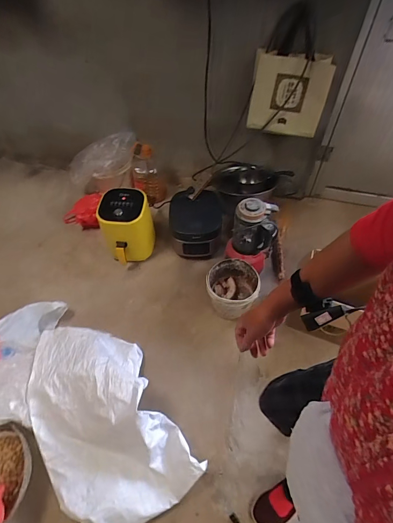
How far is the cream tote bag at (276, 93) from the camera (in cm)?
129.0
